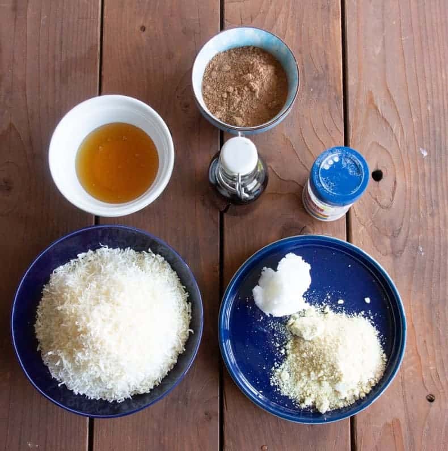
The camera is separated from the small metal bowl at 242,41 by 80 cm.
The large blue bowl at 33,298 sits 78 cm from the camera.
The distance separating the large blue bowl at 33,298 and the blue capped spice jar at 335,183 is roughly 33 cm.
